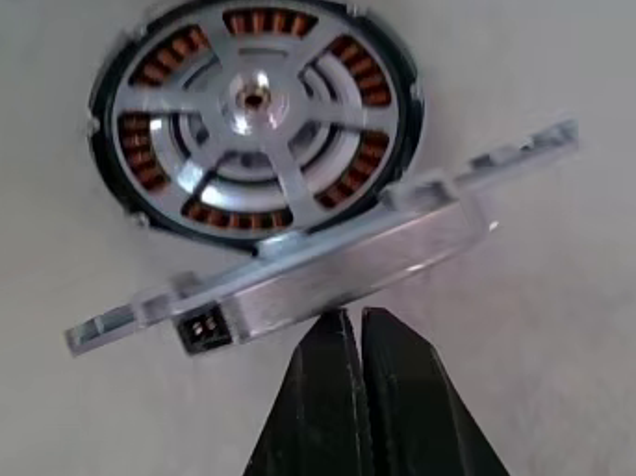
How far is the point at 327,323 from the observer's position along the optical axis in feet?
0.312

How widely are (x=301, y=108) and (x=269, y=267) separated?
0.312ft

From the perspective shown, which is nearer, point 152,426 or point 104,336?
point 104,336

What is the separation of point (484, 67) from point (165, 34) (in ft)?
0.323

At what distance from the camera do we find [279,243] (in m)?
0.104

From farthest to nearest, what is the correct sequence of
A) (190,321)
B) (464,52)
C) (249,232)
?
(464,52), (249,232), (190,321)

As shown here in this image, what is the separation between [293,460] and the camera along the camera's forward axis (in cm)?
7.2

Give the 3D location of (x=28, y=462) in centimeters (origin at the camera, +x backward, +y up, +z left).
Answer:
(-17.9, -5.7, 7.3)

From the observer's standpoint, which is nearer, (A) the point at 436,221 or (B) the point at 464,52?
(A) the point at 436,221

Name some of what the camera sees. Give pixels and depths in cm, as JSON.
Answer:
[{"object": "lid", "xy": [319, 267], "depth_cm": 10.1}, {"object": "spoked rotor", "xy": [254, 115], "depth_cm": 18.2}]

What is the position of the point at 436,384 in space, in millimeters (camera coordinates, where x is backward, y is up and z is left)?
(-81, -16, -13)

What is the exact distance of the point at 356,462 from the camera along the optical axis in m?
0.071

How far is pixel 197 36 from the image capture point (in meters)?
0.185

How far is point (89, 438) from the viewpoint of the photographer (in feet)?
0.596

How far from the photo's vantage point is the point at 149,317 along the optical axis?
107mm

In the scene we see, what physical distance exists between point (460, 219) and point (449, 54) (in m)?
0.137

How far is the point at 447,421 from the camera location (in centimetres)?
7.6

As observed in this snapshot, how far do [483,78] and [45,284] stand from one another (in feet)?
0.467
